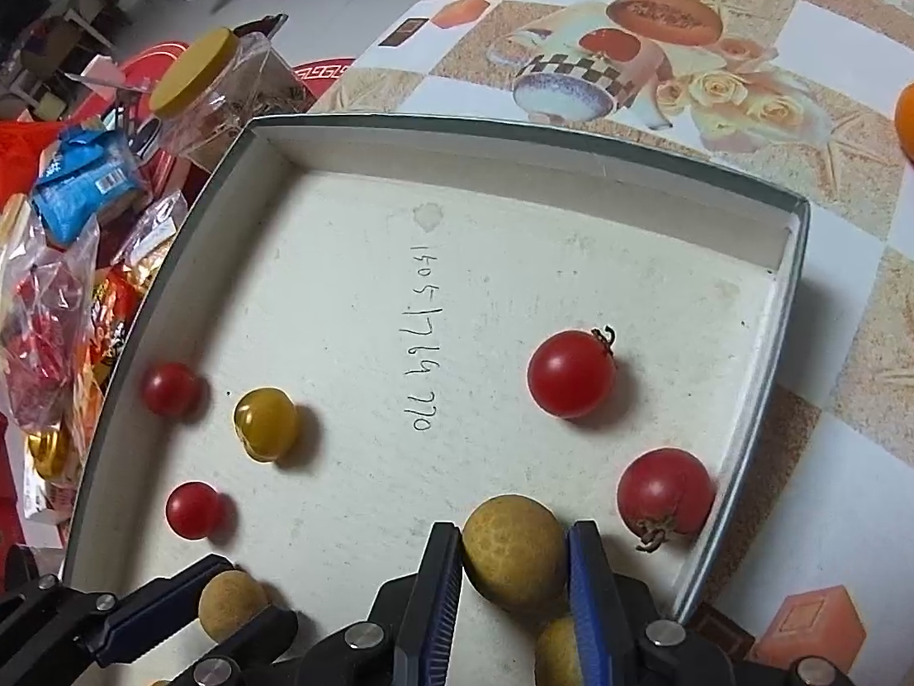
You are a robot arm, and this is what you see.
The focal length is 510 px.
**Would the red tomato at [571, 371] be too wide to fit between fingers spread 3.8 centimeters apart? (Y/N)**
N.

**Down or up in the picture: which way must the tan fruit at [512, 535] go to end up at the red tomato at [571, 371]?**
up

